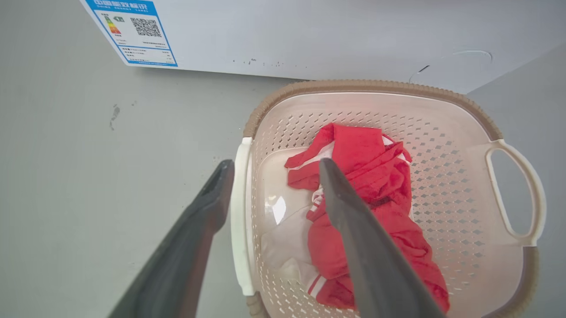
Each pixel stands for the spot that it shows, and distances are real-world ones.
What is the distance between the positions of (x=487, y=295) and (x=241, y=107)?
0.39 meters

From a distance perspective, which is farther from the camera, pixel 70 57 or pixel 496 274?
pixel 70 57

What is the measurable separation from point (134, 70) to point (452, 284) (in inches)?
21.83

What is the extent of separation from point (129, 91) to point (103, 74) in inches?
2.26

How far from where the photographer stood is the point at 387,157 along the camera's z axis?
311mm

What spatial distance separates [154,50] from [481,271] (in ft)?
1.63

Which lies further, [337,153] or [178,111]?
[178,111]

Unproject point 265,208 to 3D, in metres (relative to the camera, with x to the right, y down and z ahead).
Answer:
(-0.025, 0.083, 0.322)

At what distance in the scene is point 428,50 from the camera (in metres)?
0.31

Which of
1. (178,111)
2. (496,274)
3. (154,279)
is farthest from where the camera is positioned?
(178,111)

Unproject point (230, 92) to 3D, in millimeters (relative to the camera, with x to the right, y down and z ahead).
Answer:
(-89, -103, 373)

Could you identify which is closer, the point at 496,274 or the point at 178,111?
the point at 496,274

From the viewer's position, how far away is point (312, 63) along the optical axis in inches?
13.15

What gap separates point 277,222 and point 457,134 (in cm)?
27.2

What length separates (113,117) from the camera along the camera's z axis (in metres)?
0.34

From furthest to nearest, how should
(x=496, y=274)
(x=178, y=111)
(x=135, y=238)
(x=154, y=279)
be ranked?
(x=178, y=111), (x=135, y=238), (x=496, y=274), (x=154, y=279)

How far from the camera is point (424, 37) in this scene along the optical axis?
11.12 inches

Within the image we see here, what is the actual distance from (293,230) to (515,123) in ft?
1.81

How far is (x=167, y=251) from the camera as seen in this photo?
62mm

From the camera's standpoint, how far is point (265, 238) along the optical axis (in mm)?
300

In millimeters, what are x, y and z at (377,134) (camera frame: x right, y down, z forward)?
(135, -25, 306)

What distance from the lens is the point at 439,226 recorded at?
308mm

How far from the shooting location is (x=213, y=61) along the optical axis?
1.061ft
